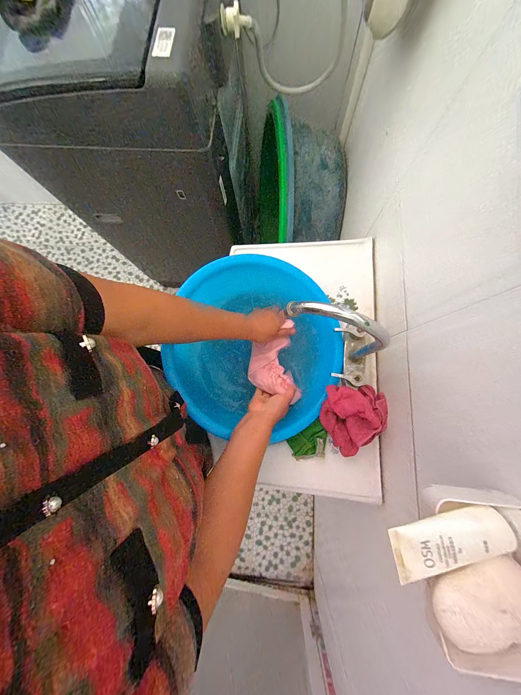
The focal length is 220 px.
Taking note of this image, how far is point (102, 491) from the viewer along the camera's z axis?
18.4cm

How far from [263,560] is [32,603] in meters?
1.36

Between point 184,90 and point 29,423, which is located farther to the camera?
point 184,90

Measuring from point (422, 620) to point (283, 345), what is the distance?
103.5cm

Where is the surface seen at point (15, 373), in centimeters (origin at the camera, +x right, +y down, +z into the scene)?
(-15.9, 1.7, 14.5)

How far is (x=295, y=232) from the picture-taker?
2.584ft

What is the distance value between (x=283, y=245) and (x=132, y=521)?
0.57 m

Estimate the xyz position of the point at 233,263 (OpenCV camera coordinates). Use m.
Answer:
(-0.056, -0.170, 0.454)

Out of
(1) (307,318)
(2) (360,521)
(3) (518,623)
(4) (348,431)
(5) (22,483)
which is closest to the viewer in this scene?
(5) (22,483)

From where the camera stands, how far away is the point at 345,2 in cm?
60.9

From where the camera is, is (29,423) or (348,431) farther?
(348,431)

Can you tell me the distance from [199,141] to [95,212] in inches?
17.37

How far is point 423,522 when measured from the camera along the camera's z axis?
198 millimetres

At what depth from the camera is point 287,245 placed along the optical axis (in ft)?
1.85

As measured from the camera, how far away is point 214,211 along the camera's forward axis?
2.770ft

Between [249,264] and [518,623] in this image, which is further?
[249,264]

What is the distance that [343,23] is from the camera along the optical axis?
0.64 metres

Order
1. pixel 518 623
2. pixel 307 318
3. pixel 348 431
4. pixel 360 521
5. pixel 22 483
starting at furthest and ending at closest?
pixel 360 521
pixel 307 318
pixel 348 431
pixel 518 623
pixel 22 483

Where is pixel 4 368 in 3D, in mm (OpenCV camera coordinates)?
(-160, 13, 141)

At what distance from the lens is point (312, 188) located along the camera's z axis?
0.75 meters

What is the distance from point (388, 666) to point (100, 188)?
5.667ft

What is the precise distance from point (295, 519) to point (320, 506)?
17.0 centimetres

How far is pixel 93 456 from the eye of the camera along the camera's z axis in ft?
0.59
